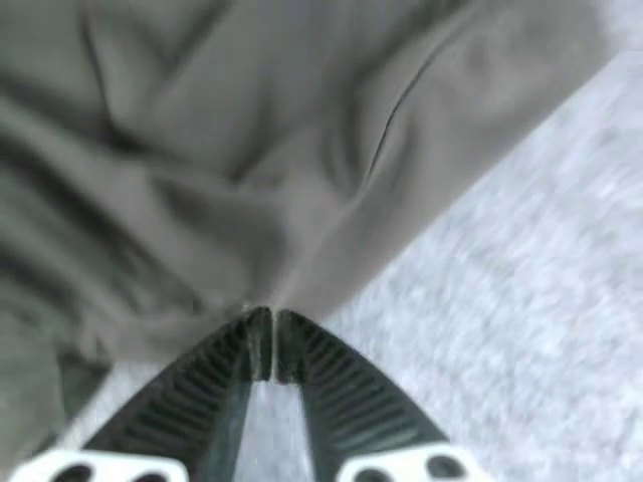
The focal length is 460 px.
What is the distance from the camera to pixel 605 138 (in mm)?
178

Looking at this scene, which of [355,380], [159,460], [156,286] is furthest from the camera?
[156,286]

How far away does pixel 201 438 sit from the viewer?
0.275ft

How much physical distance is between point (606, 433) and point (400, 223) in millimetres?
119

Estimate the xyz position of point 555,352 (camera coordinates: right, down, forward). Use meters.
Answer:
(0.094, 0.045, 0.179)

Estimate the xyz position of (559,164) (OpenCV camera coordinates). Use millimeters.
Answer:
(95, -28, 178)

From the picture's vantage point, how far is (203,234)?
154mm

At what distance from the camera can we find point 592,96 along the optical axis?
176 mm

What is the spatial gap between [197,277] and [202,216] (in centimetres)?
2.1

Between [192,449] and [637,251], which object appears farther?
[637,251]

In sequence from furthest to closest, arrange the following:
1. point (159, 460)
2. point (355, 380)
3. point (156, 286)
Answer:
point (156, 286)
point (355, 380)
point (159, 460)

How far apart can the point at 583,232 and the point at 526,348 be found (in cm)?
5.0

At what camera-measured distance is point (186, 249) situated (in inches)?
6.05

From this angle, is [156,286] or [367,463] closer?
[367,463]

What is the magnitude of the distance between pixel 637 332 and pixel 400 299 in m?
0.094

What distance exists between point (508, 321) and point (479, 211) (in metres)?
0.045

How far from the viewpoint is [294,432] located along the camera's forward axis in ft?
0.565

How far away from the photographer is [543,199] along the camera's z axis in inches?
7.00

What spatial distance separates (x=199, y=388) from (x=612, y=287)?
16.3cm

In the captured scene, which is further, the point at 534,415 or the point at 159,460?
the point at 534,415

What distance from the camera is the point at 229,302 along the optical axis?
0.509 feet

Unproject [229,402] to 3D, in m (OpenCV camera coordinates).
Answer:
(-0.017, 0.034, 0.095)

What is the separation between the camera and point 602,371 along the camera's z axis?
0.179 metres
